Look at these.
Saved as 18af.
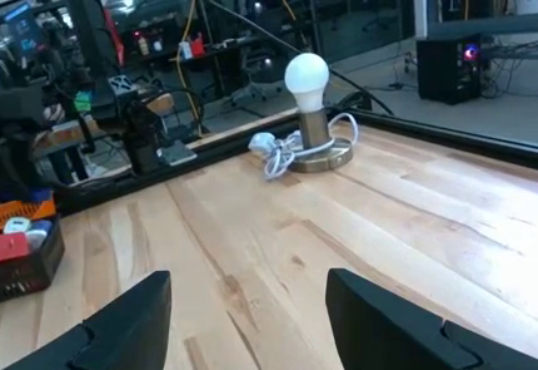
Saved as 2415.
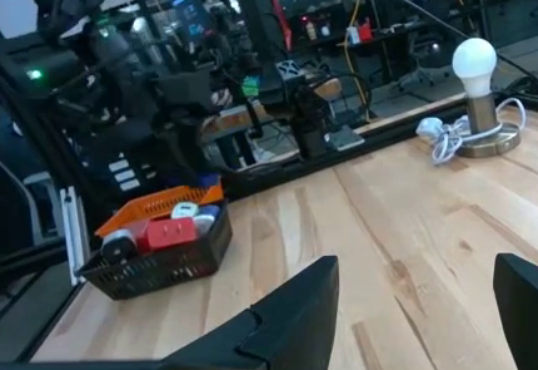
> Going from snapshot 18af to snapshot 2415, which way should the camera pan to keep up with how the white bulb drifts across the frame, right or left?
right
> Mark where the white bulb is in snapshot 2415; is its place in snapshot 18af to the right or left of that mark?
left
